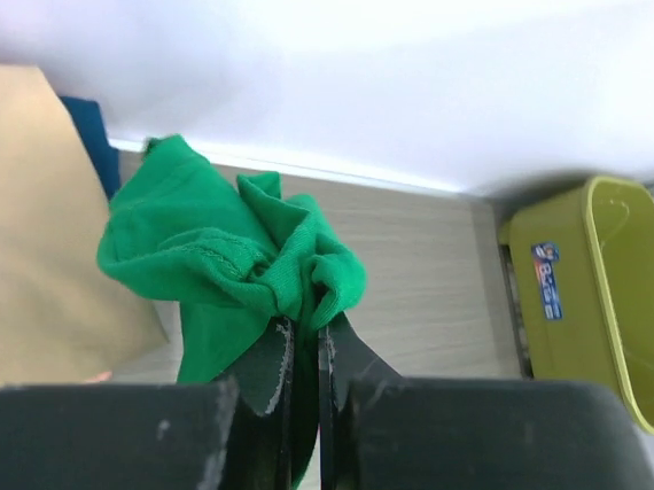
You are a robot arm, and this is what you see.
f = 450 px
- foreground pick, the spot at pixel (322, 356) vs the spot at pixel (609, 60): The spot at pixel (322, 356)
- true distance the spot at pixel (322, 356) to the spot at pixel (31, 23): 33 cm
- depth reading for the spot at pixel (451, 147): 58 cm
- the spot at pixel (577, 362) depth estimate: 67 cm
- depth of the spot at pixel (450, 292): 70 cm
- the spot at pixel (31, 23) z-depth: 29 cm
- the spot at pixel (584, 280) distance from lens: 65 cm
